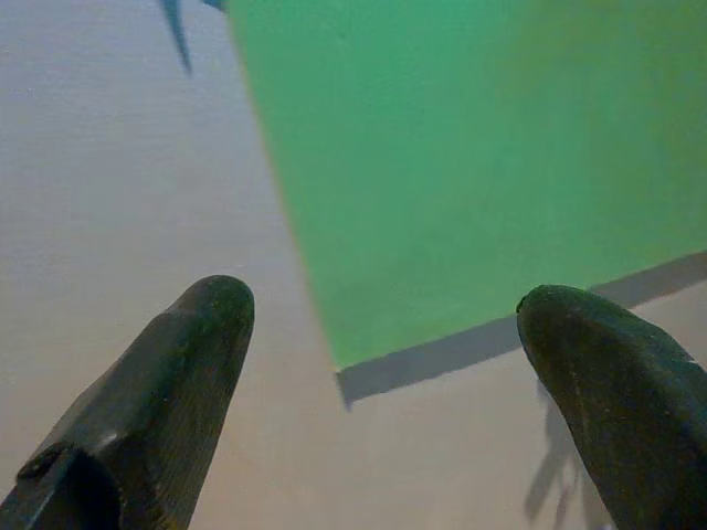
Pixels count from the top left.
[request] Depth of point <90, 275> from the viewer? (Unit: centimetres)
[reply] roughly 24.0 centimetres
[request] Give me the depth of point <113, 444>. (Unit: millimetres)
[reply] roughly 54 millimetres
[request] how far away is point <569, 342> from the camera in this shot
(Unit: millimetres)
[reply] roughly 84 millimetres
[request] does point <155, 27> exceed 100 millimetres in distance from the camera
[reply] yes
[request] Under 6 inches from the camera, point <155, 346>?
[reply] yes
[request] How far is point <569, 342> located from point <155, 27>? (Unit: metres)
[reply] roughly 0.203 metres
